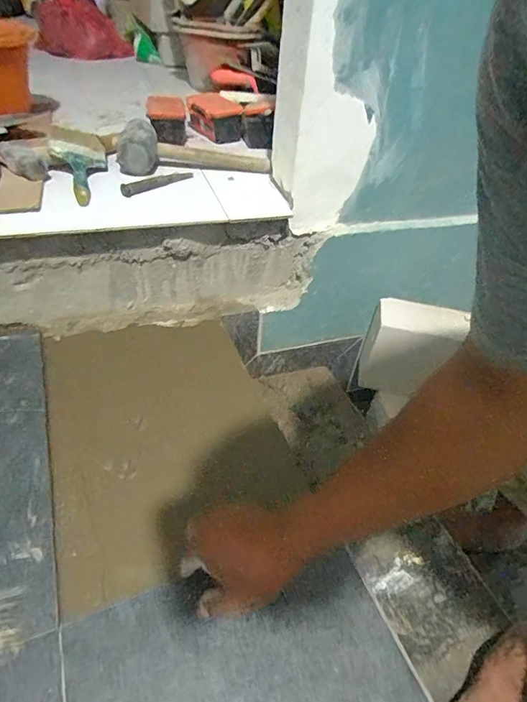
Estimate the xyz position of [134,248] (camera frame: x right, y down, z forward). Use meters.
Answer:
(-0.226, -0.181, 0.758)

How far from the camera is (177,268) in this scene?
827mm

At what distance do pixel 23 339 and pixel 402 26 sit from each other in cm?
82.1

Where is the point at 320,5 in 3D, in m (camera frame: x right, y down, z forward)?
(0.082, -0.495, 0.615)

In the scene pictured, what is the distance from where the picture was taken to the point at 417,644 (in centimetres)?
65.5

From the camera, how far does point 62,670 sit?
1.396ft

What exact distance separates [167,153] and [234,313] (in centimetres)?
35.7

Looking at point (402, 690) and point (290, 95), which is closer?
point (402, 690)

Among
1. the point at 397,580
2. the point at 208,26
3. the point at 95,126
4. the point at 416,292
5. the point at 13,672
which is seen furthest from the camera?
the point at 208,26

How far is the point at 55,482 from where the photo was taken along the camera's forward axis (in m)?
0.577

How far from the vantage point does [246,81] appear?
1.406 meters

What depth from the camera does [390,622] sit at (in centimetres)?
67.2

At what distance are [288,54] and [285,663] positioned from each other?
0.852m

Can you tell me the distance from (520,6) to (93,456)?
64.3cm

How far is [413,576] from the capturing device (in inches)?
28.59

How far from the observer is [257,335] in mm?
949

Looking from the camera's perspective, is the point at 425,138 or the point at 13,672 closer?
the point at 13,672

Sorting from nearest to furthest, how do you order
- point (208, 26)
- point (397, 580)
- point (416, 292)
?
point (397, 580) → point (416, 292) → point (208, 26)

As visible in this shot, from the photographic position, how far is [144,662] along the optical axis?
1.428ft

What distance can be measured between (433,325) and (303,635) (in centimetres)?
66.3

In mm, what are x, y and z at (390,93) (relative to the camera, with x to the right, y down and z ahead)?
(215, -437, 726)

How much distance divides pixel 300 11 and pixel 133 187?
1.263 feet
